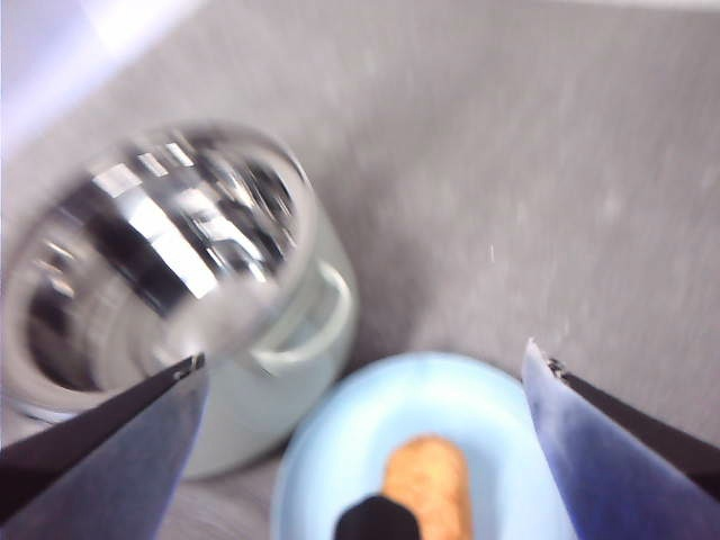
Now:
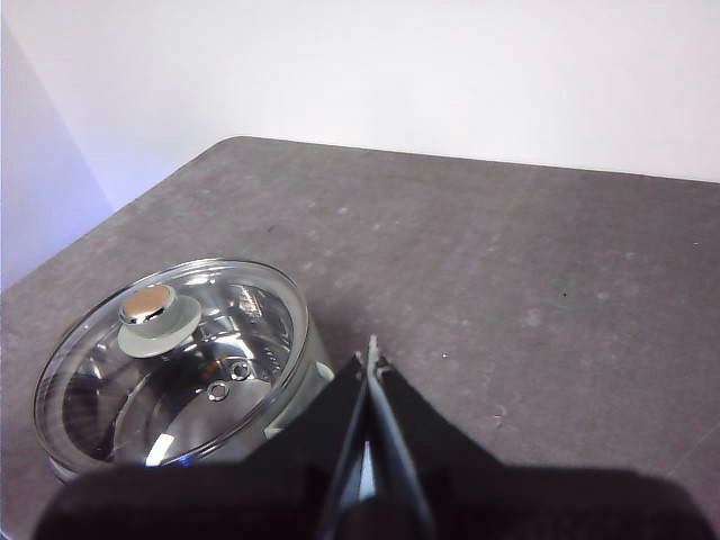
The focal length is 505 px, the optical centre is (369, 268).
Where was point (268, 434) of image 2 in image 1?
[257, 365]
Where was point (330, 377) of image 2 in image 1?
[341, 288]
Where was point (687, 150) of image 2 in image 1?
out of view
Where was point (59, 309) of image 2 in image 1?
[41, 193]
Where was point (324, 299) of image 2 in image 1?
[343, 180]
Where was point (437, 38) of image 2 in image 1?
out of view
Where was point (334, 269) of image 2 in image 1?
[356, 141]
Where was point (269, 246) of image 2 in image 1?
[277, 114]
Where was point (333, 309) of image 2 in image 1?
[354, 193]
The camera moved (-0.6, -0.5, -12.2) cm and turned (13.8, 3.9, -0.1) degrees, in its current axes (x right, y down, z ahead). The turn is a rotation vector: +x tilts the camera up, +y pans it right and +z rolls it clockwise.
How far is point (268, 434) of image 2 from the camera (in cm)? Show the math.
In image 1: (257, 365)
Lens distortion: small
With the camera's turn undone = (257, 365) rotated by (-13.8, -3.9, 0.1) degrees = (209, 503)
Disparity in y = 503 - 434 = 69 px
Pixels from centre = 503 - 268 = 235 px
Depth = (focal length · move down - pixels from centre · move ahead) / disparity = (505 · (-0.5) - 235 · (-12.2)) / 69 = (-252.5 - (-2867)) / 69 = 2614.5 / 69 = 37.9 cm
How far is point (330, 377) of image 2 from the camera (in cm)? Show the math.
In image 1: (341, 288)
Lens distortion: small
With the camera's turn undone = (341, 288) rotated by (-13.8, -3.9, 0.1) degrees = (304, 414)
Disparity in y = 414 - 377 = 37 px
Pixels from centre = 414 - 268 = 146 px
Depth = (focal length · move down - pixels from centre · move ahead) / disparity = (505 · (-0.5) - 146 · (-12.2)) / 37 = (-252.5 - (-1781.2)) / 37 = 1528.7 / 37 = 41.3 cm
